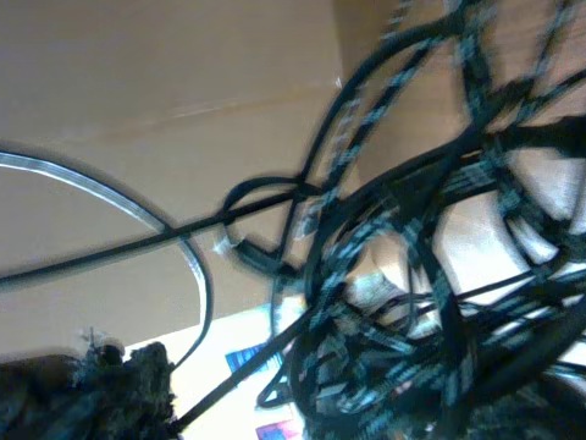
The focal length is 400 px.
The range from the camera to pixel [454, 208] is 48 cm.
Along the camera's viewing axis, pixel [60, 50] is 63 cm out.
Looking at pixel [563, 163] and pixel [272, 155], the camera sits closer to pixel [563, 163].
The camera is separated from pixel [415, 25] by 45 cm.
Pixel [100, 28] appears at a camera distance of 64 cm.
